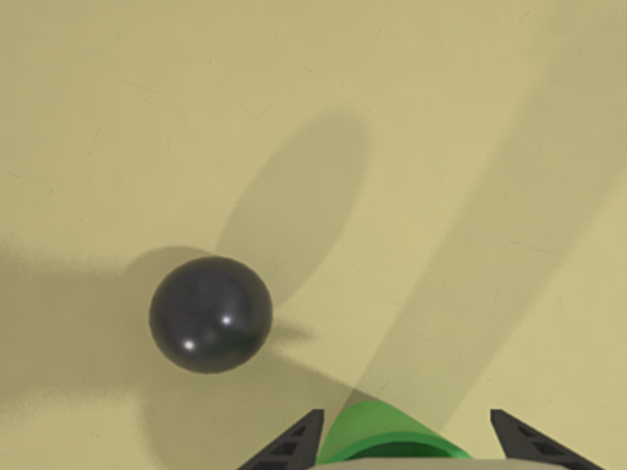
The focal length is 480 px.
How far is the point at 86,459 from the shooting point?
25.7 cm

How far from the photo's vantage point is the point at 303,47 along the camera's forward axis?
0.289m

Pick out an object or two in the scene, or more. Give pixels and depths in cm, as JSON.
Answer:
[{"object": "ball", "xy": [210, 315], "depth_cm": 21.0}]

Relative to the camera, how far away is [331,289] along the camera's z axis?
0.872 feet

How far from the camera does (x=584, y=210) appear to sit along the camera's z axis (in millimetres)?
267

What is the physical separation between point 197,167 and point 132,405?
132mm

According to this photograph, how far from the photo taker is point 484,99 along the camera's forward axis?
28.0 cm

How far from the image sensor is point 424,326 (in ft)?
0.853

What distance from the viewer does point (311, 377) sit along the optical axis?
0.848 ft

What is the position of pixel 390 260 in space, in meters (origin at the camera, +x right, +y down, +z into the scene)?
(0.044, 0.015, 0.267)

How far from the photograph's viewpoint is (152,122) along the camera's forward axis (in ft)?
0.936

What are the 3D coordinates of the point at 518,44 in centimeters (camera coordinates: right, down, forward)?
(12.7, -11.7, 28.5)
